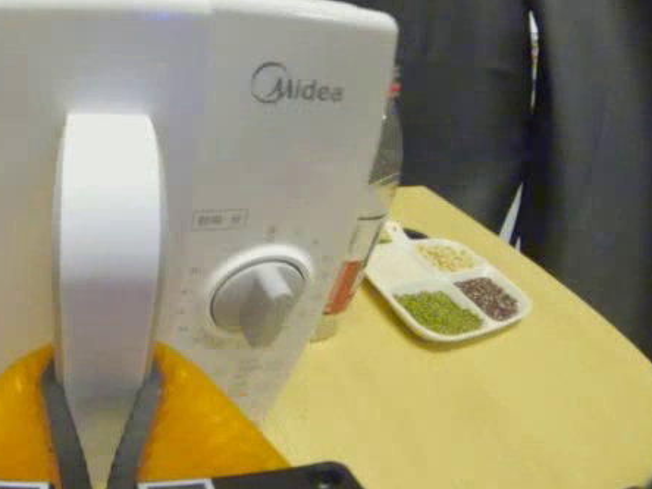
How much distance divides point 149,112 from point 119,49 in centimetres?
2.1

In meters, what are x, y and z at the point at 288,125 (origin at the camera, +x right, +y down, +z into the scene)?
(-0.012, -0.045, 0.154)

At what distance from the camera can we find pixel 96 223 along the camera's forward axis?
0.09 metres

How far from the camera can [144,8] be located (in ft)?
0.32

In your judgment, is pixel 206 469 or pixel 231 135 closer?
pixel 206 469

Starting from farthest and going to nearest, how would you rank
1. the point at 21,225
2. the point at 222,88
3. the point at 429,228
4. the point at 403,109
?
the point at 403,109, the point at 429,228, the point at 222,88, the point at 21,225

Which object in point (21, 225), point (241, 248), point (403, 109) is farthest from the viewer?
point (403, 109)

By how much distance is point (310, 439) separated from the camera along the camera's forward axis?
306mm

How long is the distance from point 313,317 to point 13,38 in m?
0.18

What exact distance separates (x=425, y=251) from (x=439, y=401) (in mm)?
221

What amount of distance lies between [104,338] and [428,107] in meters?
0.87

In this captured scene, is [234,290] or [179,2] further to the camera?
[234,290]

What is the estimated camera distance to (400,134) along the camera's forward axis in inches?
12.64

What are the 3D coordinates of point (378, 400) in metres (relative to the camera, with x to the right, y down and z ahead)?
(0.053, 0.137, 0.358)

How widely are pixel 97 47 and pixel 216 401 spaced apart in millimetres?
108

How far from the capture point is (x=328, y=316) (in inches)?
15.18

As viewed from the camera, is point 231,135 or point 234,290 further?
point 234,290

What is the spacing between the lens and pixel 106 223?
92 millimetres

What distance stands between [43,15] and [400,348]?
15.77 inches

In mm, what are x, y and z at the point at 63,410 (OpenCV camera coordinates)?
(-58, 50, 97)

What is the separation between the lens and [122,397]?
0.12 meters

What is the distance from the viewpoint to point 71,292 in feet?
0.30

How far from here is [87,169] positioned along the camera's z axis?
0.09 m
